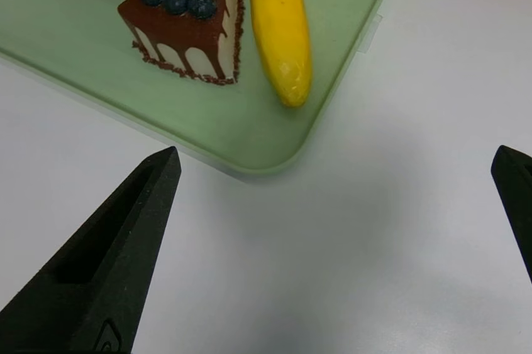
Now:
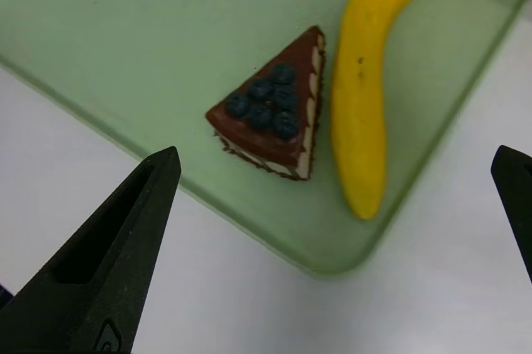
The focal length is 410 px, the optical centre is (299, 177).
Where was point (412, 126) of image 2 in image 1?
[335, 23]
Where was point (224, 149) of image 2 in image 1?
[145, 60]
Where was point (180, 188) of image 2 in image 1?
[99, 108]
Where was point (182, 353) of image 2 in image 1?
hidden
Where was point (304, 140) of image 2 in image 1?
[223, 21]
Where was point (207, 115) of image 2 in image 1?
[119, 9]
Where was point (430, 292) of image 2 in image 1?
[370, 179]
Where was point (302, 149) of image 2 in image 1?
[222, 31]
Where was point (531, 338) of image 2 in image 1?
[476, 211]
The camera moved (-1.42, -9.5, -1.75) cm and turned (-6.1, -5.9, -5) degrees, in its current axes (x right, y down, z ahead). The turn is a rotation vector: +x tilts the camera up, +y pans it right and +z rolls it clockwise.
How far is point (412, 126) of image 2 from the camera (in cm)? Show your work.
Same point in image 1: (335, 23)
Lens distortion: small
Corrected for the turn = (335, 23) rotated by (6.1, 5.9, 5) degrees = (397, -26)
Disparity in y = -26 - 126 = -152 px
Pixels from centre = -26 - 177 = -203 px
Depth = (focal length * move down - pixels from centre * move ahead) / disparity = (410 * (-9.5) - (-203) * (-1.75)) / (-152) = (-3895 - 355.25) / (-152) = -4250.25 / (-152) = 28.0 cm
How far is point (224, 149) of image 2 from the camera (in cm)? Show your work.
Same point in image 1: (145, 60)
Lens distortion: small
Corrected for the turn = (145, 60) rotated by (6.1, 5.9, 5) degrees = (199, 4)
Disparity in y = 4 - 149 = -145 px
Pixels from centre = 4 - 177 = -173 px
Depth = (focal length * move down - pixels from centre * move ahead) / disparity = (410 * (-9.5) - (-173) * (-1.75)) / (-145) = (-3895 - 302.75) / (-145) = -4197.75 / (-145) = 28.9 cm
